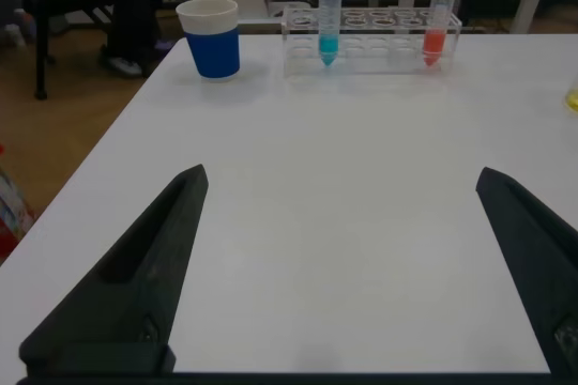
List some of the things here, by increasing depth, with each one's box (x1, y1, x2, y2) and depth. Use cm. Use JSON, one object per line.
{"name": "blue and white cup", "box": [176, 0, 240, 81], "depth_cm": 42.3}
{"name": "clear plastic tube rack", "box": [282, 7, 461, 76], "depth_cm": 52.3}

